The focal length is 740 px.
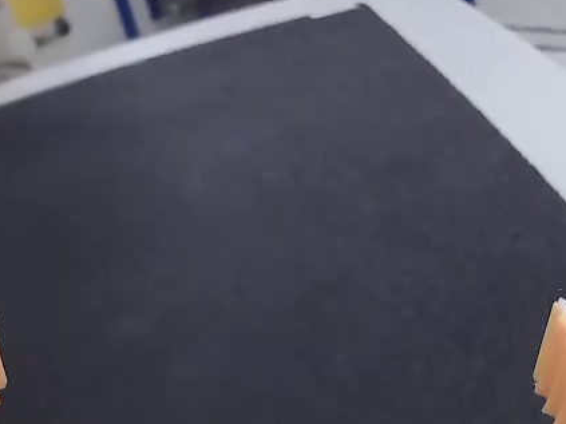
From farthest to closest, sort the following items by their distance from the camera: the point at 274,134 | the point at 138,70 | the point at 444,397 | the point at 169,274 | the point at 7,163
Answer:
1. the point at 138,70
2. the point at 7,163
3. the point at 274,134
4. the point at 169,274
5. the point at 444,397

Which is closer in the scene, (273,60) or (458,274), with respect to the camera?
(458,274)

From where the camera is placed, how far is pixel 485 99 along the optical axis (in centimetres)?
63.2

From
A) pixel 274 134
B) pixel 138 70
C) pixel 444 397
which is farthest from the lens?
pixel 138 70

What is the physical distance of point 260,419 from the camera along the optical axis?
0.363m

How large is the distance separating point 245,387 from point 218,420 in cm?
2.7

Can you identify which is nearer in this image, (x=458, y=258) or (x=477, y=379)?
(x=477, y=379)

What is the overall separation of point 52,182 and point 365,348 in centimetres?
40.7

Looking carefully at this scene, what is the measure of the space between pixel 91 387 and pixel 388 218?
0.743 ft

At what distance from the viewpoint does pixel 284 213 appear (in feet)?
1.761

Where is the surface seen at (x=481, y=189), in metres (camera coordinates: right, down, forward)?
(0.140, -0.016, 0.505)

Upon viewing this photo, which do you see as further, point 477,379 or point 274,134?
point 274,134

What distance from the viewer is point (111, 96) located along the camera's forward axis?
0.861 m

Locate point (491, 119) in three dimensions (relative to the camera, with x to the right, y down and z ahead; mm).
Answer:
(176, -78, 597)

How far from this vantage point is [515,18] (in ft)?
10.413

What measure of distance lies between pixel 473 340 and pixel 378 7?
66.6 cm

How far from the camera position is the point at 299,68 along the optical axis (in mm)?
796

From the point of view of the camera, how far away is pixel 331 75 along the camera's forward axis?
0.756 m

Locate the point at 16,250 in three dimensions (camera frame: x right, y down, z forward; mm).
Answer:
(-220, 32, 578)

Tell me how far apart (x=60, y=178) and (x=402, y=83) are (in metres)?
0.342

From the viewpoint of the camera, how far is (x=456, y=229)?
1.542ft

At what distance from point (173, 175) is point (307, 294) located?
232mm

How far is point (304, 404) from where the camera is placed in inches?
14.41
